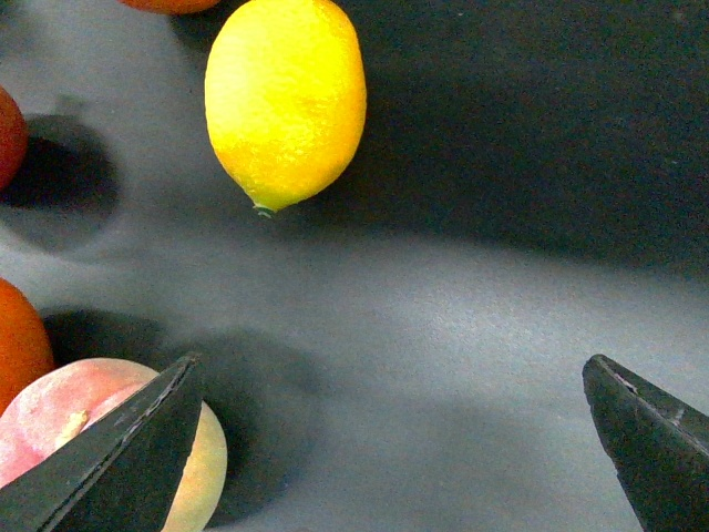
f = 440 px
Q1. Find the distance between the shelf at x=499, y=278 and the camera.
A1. Estimated at 7.6 inches.

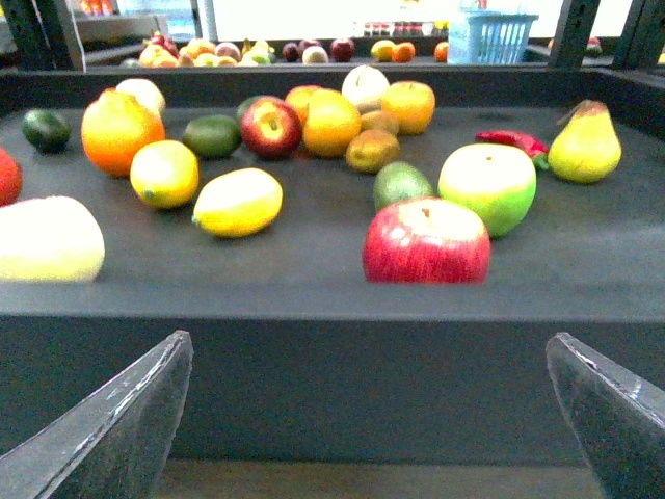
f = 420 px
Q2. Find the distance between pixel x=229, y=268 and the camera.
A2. Estimated at 13.4 inches.

